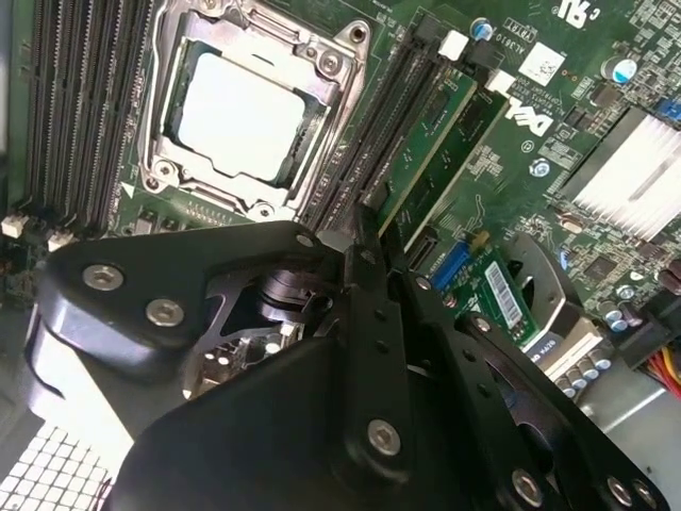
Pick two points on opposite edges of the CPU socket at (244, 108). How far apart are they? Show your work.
Real span ~ 7.7 cm
Endpoints: (150, 92), (344, 127)
Span in pixels = sqrt((344 - 150)**2 + (127 - 92)**2) = 197 px
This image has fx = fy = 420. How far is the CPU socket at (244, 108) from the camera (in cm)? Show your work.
Depth = focal length * real span / span in pixels = 420 * 7.7 / 197 = 16.4 cm
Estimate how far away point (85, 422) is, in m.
0.07
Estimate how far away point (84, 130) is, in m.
0.17
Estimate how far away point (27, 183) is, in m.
0.19
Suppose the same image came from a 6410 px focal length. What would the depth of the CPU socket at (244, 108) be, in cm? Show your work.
Depth = focal length * real span / span in pixels = 6410 * 7.7 / 197 = 250.5 cm
